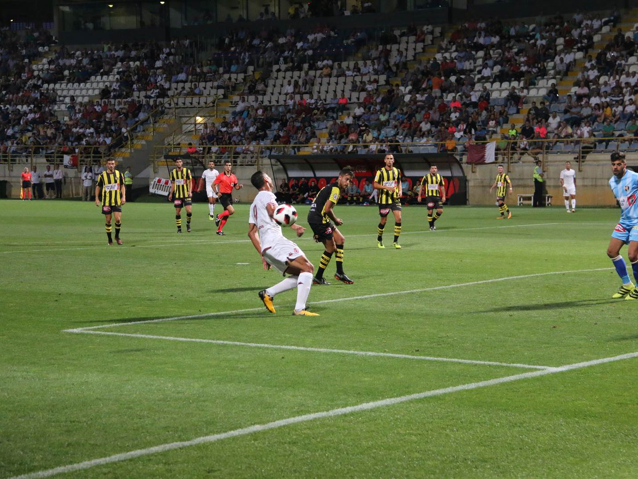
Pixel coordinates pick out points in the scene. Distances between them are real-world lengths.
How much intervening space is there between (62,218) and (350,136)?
18.3 meters

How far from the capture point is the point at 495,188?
36.2 meters

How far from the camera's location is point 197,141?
55.3 metres

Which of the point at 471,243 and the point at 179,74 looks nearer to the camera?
the point at 471,243

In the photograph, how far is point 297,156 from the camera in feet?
157

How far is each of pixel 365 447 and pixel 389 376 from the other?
213 centimetres

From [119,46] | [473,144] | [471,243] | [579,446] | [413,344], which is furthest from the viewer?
[119,46]

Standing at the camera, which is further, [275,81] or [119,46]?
[119,46]

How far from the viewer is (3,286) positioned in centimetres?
1429

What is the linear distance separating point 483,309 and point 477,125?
34521 millimetres

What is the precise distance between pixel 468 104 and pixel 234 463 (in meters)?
42.8

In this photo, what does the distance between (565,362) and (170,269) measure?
985cm

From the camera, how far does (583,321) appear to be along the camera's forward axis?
10.9m

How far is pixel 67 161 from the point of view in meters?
57.1

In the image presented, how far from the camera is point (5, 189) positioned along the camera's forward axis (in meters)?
59.2

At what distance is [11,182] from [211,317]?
51.7 meters

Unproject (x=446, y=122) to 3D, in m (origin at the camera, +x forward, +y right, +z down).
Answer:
(46.15, 6.35, -5.81)

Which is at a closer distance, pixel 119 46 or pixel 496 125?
pixel 496 125

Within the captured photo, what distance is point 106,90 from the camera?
61805 millimetres

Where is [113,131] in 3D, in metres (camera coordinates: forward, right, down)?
(58.33, -12.91, -6.75)

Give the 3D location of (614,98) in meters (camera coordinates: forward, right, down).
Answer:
(42.13, 13.40, -6.36)

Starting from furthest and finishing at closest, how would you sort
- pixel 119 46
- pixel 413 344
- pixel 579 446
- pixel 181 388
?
pixel 119 46 → pixel 413 344 → pixel 181 388 → pixel 579 446

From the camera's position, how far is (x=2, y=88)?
2637 inches
